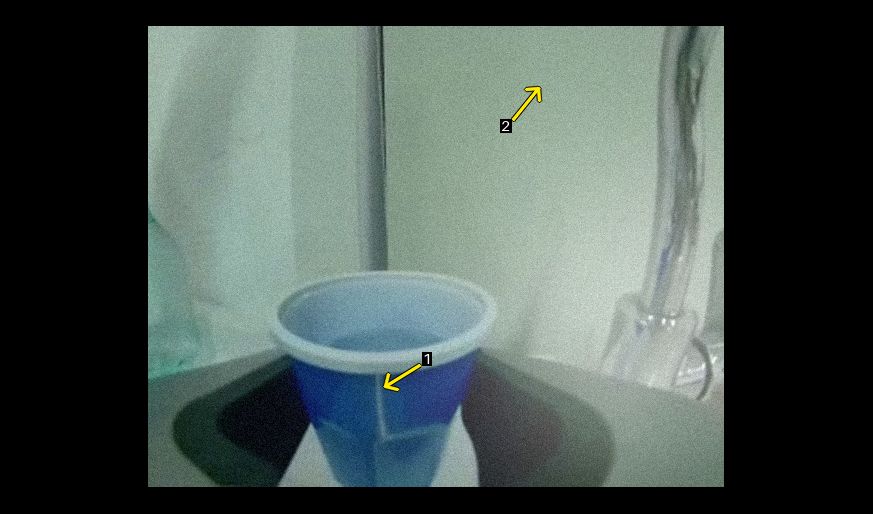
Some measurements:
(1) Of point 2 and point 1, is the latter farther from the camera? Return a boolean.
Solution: False
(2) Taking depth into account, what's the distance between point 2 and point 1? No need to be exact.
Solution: 338 millimetres.
